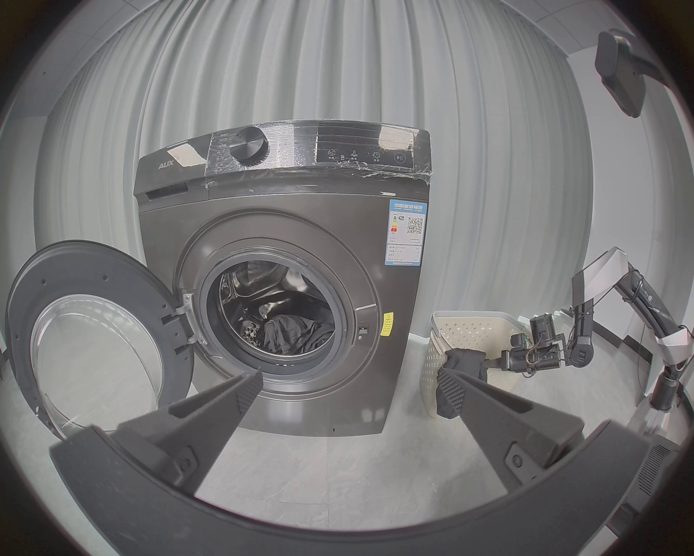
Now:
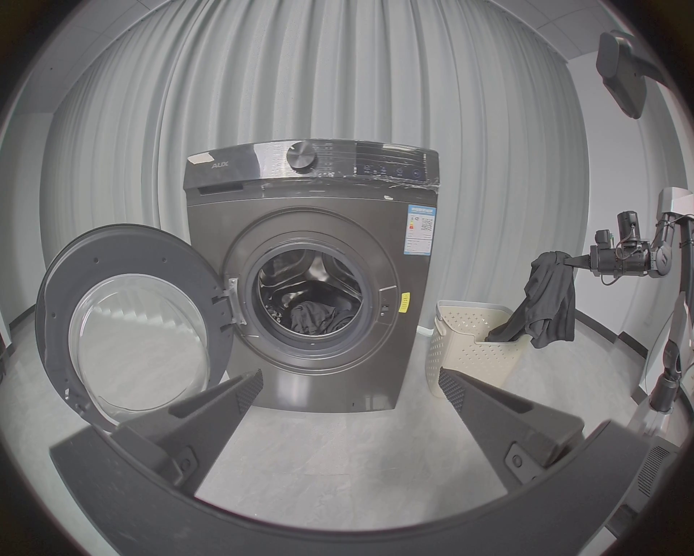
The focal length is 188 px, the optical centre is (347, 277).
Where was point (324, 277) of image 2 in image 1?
[303, 287]
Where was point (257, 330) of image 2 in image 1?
[218, 351]
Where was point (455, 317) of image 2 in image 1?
[452, 329]
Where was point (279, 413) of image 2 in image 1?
[256, 434]
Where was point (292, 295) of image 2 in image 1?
[270, 306]
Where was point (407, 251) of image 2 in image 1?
[389, 261]
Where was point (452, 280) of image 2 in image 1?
[449, 286]
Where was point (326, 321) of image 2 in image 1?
[303, 338]
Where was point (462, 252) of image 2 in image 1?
[460, 255]
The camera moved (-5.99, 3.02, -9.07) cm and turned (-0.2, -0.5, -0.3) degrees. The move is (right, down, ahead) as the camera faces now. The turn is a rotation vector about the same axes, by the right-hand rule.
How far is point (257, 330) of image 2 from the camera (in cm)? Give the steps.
In image 1: (218, 351)
Lens distortion: too large to triangulate
Depth ≈ 47.7 cm
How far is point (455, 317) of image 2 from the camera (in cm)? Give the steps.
In image 1: (452, 329)
Lens distortion: too large to triangulate
Depth ≈ 77.6 cm
